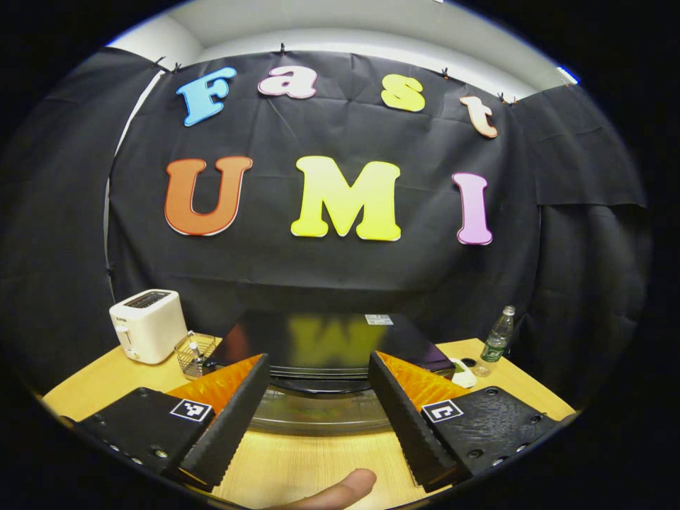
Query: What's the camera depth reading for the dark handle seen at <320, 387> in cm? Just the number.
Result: 18.8
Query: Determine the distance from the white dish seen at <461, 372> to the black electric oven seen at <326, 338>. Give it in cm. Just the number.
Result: 35.5
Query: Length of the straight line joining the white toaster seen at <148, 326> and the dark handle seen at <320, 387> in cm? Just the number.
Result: 40.7
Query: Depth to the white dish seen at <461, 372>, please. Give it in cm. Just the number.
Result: 39.4
